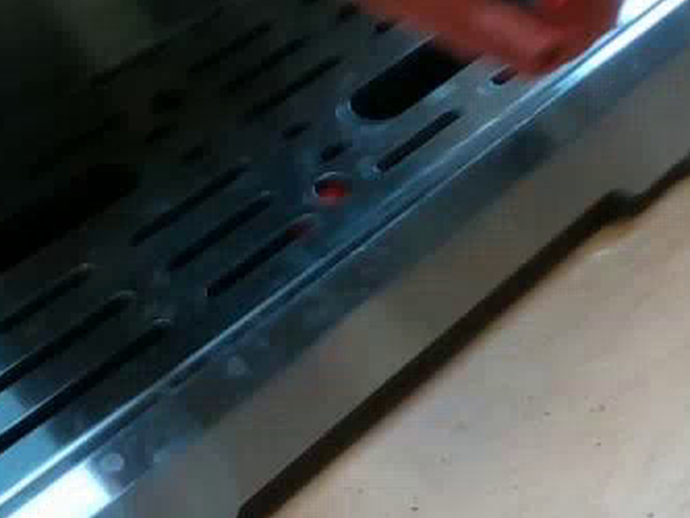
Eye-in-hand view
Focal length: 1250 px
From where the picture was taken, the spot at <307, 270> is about 31.8 cm away.
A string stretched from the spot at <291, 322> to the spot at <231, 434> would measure 3.2 cm.
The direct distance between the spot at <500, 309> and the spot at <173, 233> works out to 10.3 cm.
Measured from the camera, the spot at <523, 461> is 33.3 cm away.
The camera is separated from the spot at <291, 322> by 30.9 cm.
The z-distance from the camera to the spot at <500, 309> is 37.5 cm.
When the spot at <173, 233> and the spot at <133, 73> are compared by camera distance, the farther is the spot at <133, 73>.
